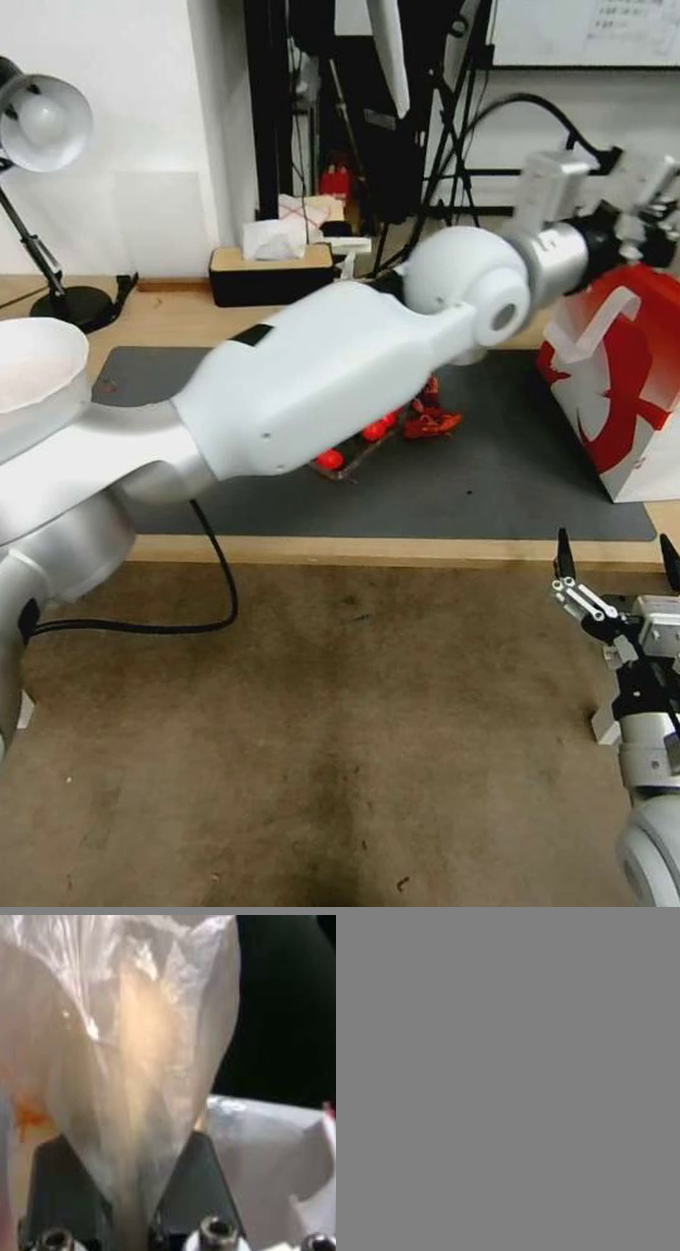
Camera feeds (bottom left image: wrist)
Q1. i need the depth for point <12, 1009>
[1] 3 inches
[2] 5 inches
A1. 2

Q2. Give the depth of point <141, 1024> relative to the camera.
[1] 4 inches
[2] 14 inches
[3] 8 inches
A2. 1

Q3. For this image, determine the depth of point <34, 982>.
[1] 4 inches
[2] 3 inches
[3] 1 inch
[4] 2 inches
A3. 1

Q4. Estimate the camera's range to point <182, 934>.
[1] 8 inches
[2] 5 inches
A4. 2

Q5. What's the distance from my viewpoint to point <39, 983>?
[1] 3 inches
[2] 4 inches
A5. 2

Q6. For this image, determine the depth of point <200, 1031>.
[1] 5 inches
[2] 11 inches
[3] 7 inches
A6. 1

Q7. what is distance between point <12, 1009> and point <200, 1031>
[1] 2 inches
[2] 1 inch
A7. 1

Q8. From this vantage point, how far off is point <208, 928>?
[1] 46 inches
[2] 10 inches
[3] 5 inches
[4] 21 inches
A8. 3

